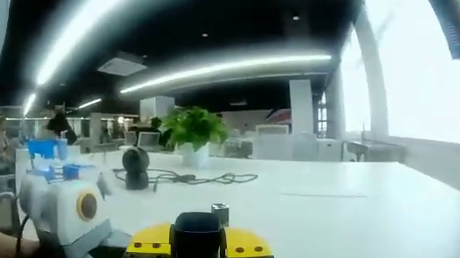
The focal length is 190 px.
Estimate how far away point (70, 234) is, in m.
0.105
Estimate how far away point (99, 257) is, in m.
0.123
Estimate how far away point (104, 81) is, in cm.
422.5
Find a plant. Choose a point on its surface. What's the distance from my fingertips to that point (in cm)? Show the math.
Where the fingertips would meet: pixel (220, 214), depth ≈ 12.8 cm
Plant: pixel (195, 126), depth ≈ 88.3 cm
Forward = object depth - fingertip depth = 88.3 - 12.8 = 75.5 cm
Right of the fingertips ≈ -5.6 cm
Down from the fingertips ≈ -11.5 cm
Distance = √(forward² + right² + down²) = √(75.5² + (-5.6)² + (-11.5)²) = 76.6 cm
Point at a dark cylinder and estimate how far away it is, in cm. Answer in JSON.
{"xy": [195, 240], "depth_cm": 9.3}
